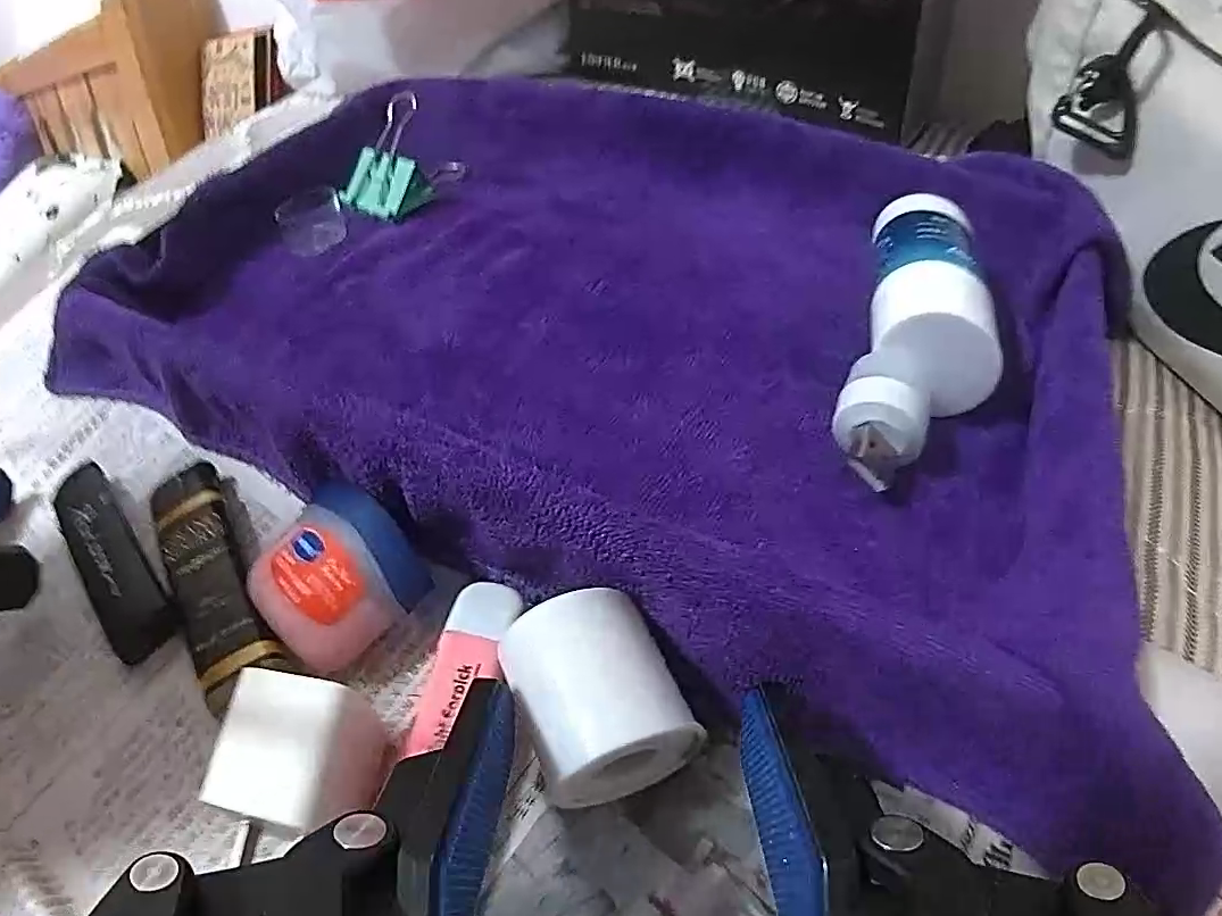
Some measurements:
Which direction in the image, down or up, should the towel at column 584, row 371 be moved toward the white roll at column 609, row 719? Down.
Is a finger opening of 0.01 meters wide enough for the white roll? Reply YES or NO. NO.
Does moving the towel at column 584, row 371 to where the white roll is mean moving it farther from the camera or closer to the camera? Closer.
